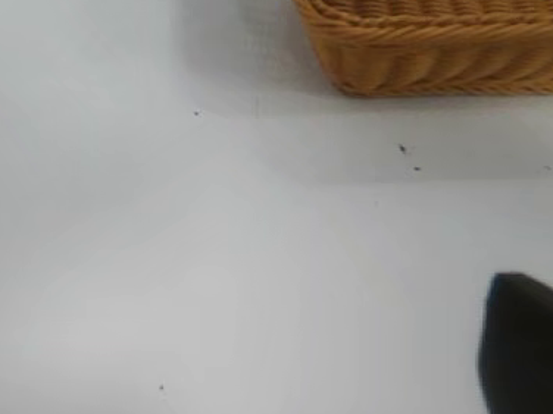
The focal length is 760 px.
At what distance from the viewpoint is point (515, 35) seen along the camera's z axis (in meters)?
0.408

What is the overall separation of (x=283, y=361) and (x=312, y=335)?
2.1cm

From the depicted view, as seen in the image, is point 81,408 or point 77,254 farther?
point 77,254

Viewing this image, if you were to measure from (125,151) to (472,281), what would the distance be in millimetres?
209

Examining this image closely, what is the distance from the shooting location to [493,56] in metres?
0.436

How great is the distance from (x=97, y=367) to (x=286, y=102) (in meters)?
0.203

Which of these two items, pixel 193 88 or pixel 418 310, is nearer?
pixel 418 310

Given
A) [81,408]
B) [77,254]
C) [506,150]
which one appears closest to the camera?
[81,408]

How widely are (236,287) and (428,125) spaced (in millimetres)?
166

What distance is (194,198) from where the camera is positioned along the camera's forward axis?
431 mm

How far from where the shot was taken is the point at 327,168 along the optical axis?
0.450 meters

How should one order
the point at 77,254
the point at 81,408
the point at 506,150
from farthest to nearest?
the point at 506,150
the point at 77,254
the point at 81,408

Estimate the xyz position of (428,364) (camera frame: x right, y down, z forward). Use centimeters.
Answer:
(7.5, 7.8, 38.5)

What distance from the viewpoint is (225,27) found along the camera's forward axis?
519mm

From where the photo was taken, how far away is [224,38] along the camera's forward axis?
51.1 cm

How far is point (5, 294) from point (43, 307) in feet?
0.072

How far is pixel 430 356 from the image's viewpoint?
0.387 m

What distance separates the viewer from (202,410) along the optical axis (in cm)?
36.2

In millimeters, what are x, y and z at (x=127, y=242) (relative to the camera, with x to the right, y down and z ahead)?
(-81, 20, 411)

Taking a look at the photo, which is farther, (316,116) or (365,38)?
(316,116)

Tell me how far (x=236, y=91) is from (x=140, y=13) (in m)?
0.100

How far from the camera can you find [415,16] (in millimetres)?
506

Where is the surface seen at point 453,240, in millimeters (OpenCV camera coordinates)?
(97, 18, 427)
